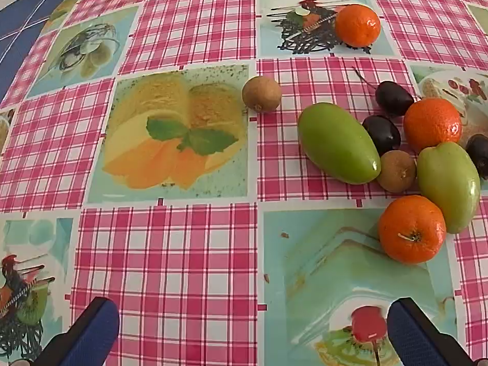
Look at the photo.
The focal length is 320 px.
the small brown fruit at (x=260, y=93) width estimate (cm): 2.6
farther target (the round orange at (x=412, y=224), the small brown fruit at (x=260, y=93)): small brown fruit
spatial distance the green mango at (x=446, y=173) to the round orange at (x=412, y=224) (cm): 3.6
